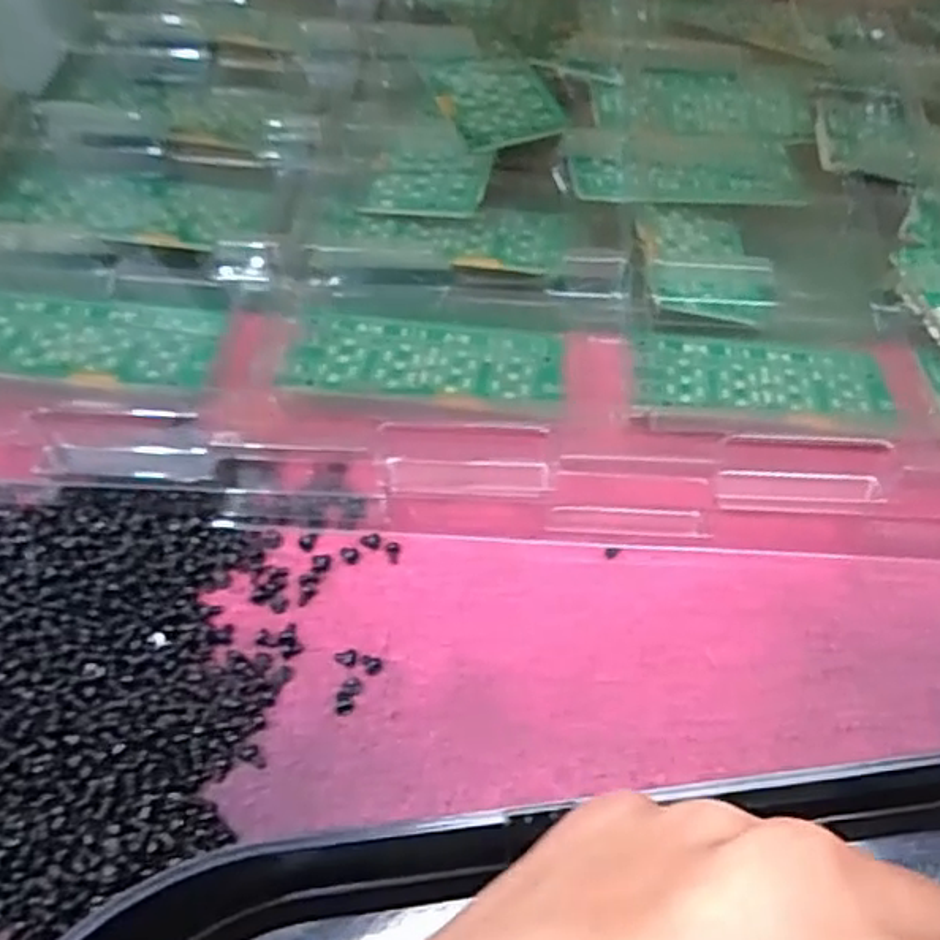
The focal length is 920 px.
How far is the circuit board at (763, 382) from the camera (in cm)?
32.3
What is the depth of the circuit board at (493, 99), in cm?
40.0
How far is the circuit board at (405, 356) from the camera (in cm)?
31.7
